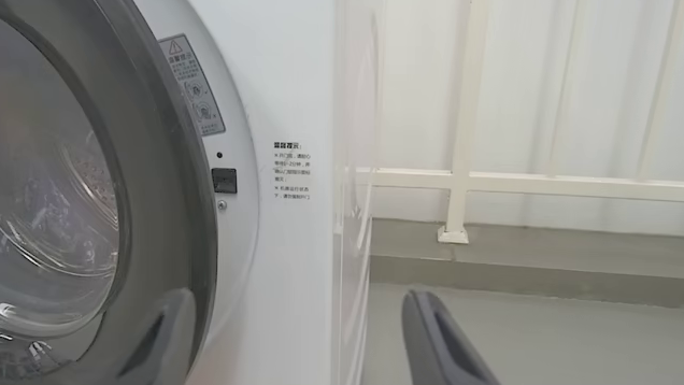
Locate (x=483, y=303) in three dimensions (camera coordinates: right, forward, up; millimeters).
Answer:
(318, 1223, -257)

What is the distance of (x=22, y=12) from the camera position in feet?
1.244

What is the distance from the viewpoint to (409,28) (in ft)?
4.478

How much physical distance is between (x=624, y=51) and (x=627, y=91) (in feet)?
0.308

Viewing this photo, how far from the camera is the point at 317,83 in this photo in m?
0.402

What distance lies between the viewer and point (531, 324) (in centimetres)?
114.7

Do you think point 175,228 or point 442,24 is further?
point 442,24

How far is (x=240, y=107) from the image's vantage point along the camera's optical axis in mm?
427

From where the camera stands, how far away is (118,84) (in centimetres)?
37.4

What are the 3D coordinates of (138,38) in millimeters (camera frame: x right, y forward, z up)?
(-143, 367, 107)

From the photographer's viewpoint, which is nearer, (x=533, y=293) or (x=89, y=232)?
(x=89, y=232)

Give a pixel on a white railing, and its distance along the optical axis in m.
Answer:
[670,188], 1.332 m

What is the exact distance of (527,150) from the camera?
4.638 ft

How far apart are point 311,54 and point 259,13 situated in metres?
0.047

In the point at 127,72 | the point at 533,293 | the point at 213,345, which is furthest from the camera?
the point at 533,293

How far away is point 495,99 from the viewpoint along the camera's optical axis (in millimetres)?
1393

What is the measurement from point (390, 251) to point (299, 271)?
899 mm

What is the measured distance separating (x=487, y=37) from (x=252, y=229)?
3.513 ft
